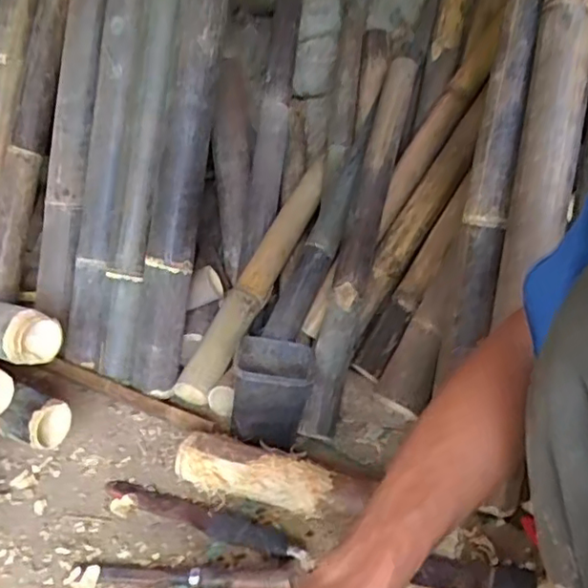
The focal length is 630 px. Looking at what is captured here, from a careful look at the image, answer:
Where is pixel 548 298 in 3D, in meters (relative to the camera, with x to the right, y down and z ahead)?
(0.159, 0.003, 0.392)

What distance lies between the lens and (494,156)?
0.78 metres

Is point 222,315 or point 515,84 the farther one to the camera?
point 222,315

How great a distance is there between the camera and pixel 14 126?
1136 millimetres

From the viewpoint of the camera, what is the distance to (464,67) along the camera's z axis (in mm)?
1026

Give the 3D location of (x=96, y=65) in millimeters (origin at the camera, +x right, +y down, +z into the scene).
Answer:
(-335, -389, 1065)

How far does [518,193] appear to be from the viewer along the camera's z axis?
74.0 cm

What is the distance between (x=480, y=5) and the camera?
110.2 cm

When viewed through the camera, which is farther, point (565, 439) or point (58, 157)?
point (58, 157)

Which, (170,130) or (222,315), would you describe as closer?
(170,130)

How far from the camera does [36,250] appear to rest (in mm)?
1394

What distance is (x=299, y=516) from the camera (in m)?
0.74

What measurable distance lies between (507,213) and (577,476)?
0.51 metres

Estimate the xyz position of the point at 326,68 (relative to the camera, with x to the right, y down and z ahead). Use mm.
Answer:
(73, -501, 1390)

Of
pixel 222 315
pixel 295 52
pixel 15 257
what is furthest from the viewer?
pixel 295 52

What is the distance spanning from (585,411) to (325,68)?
122.2 centimetres

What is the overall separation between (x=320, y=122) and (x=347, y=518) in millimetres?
962

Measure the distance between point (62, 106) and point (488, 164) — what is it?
2.199 ft

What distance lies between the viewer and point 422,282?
38.32 inches

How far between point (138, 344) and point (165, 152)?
297 millimetres

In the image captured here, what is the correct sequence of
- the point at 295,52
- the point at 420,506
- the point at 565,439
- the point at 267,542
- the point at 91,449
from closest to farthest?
1. the point at 565,439
2. the point at 420,506
3. the point at 267,542
4. the point at 91,449
5. the point at 295,52

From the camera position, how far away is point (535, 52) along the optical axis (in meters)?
0.74

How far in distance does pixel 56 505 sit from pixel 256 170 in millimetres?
656
